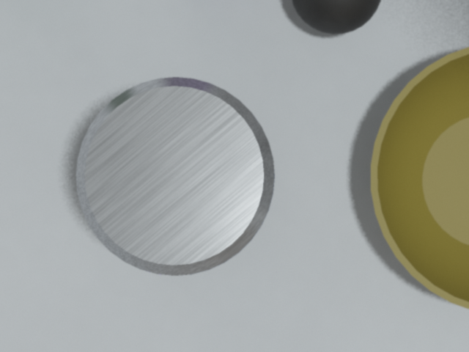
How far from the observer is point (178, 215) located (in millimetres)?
365

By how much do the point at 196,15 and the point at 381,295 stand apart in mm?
161

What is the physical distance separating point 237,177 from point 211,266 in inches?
1.35

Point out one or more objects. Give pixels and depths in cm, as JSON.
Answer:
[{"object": "can", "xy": [175, 176], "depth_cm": 36.6}]

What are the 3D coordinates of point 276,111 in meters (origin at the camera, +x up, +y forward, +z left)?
(0.031, 0.477, -0.020)

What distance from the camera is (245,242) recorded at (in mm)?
367

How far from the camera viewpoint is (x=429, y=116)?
463mm

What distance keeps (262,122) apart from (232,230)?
0.122 m

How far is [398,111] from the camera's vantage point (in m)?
0.442

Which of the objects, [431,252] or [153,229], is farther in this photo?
[431,252]

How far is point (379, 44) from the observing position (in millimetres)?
478

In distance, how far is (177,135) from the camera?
0.367 metres

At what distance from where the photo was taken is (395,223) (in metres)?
0.448

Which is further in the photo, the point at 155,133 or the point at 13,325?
the point at 13,325

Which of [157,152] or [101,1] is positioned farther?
[101,1]

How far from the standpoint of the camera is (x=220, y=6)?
0.480 m

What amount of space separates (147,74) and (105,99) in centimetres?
2.4

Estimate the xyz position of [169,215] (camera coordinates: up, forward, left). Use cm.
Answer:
(-1.4, 36.5, 2.4)
